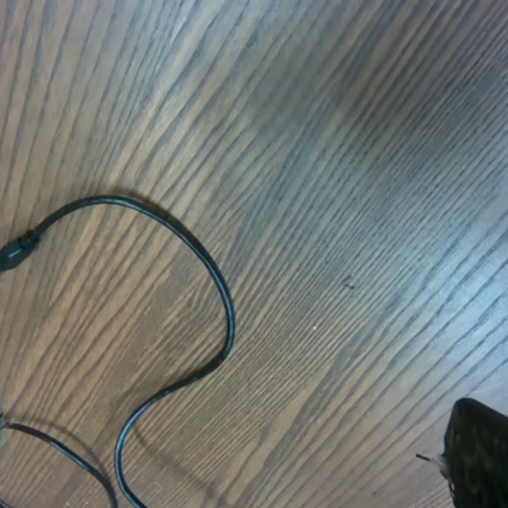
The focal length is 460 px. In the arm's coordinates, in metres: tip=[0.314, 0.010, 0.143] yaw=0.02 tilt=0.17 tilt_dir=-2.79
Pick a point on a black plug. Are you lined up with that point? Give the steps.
Black plug: at (19, 249)
Where the gripper would land: (277, 180)
Gap right in the image ≈ -0.153 m
Gap up in the image ≈ -0.052 m
Image right, in the arm's axes = (cos(yaw), sin(yaw)) = (cos(0.02), sin(0.02)) = (1.000, 0.020)
Image up, in the arm's axes = (-sin(yaw), cos(yaw)) = (-0.020, 1.000)
Move = gap right * image right + gap up * image up = -0.153 * (1.000, 0.020) + (-0.052) * (-0.020, 1.000) = (-0.152, -0.055) m
New position = tip + move = (0.314, 0.010) + (-0.152, -0.055) = (0.162, -0.045) m
Length of the move = sqrt((-0.152)^2 + (-0.055)^2) = 0.162 m
Lined up (within 0.02 m)? 0.162 >= 0.02, so no
